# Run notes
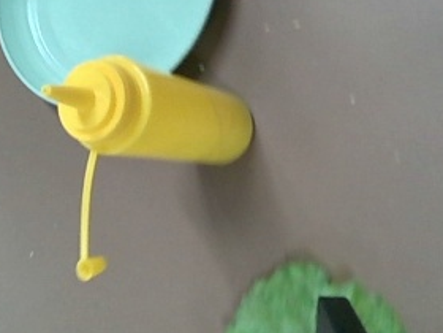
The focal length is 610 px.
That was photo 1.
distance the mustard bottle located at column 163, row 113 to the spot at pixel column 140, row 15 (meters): 0.167
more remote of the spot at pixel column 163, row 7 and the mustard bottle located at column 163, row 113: spot at pixel column 163, row 7
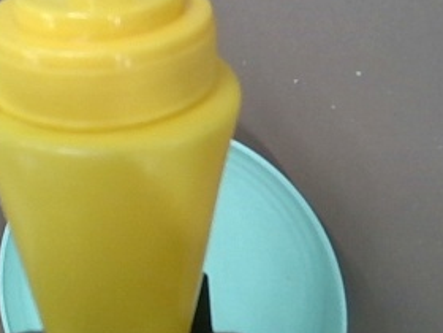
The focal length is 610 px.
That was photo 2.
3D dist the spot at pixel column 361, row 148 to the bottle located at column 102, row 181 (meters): 0.254
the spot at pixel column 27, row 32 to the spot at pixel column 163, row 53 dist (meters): 0.020
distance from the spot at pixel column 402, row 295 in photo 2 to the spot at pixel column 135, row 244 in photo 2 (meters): 0.266
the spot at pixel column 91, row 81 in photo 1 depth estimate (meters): 0.272
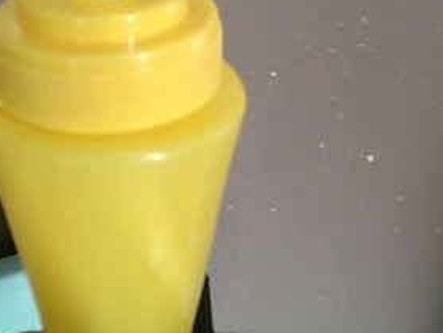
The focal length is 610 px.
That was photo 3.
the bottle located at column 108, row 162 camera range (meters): 0.086
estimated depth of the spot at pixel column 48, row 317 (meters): 0.109
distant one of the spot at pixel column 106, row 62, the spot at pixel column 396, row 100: spot at pixel column 396, row 100
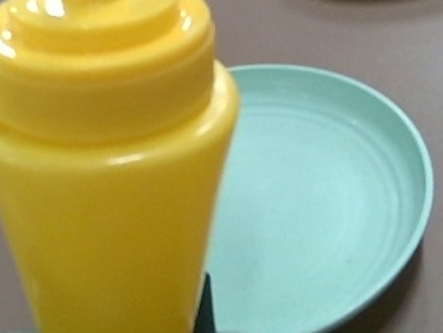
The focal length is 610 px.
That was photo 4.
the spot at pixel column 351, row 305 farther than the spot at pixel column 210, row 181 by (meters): 0.157
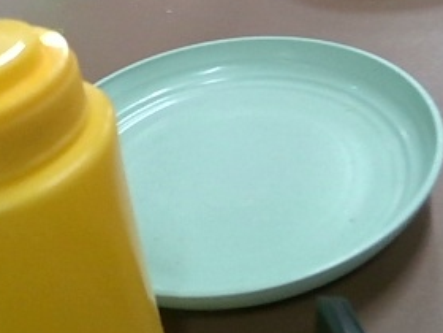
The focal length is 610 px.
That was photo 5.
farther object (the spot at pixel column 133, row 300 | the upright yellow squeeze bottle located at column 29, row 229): spot at pixel column 133, row 300
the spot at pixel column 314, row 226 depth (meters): 0.270
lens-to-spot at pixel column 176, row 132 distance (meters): 0.338
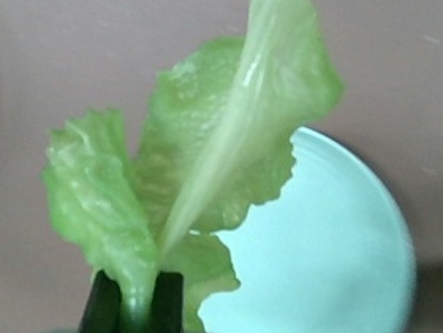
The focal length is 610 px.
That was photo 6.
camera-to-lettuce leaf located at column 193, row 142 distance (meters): 0.160
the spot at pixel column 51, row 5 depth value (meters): 0.439
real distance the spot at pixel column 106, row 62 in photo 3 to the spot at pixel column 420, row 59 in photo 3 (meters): 0.296
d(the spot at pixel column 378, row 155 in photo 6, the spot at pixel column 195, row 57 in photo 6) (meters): 0.279
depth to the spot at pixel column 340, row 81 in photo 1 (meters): 0.380
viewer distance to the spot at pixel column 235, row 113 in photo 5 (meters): 0.345
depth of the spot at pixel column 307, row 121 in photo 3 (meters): 0.327
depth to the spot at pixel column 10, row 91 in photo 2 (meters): 0.086
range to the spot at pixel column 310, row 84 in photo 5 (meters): 0.350
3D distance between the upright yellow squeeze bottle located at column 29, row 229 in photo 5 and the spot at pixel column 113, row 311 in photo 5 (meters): 0.029
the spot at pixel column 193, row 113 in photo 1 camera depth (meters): 0.322
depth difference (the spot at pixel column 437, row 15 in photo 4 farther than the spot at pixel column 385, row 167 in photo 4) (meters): 0.113
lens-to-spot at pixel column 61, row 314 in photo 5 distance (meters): 0.113
